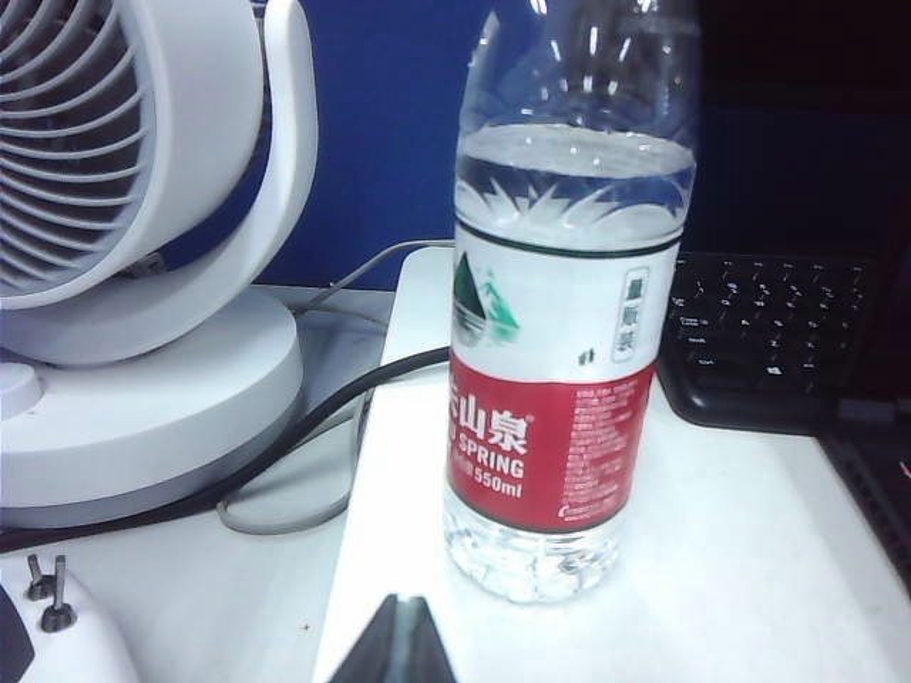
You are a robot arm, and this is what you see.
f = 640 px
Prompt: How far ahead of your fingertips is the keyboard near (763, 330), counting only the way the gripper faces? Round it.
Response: The gripper's remaining advance to be level with the keyboard near (763, 330) is 25 cm.

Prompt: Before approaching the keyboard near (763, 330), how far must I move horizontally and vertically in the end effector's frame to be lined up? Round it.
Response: In the tool frame, pointing the fingers straight at the keyboard near (763, 330) calls for a shift of 17 cm to the right and 8 cm down.

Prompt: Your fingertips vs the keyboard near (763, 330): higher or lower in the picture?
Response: In the picture, the fingertips appear lower than the keyboard near (763, 330).

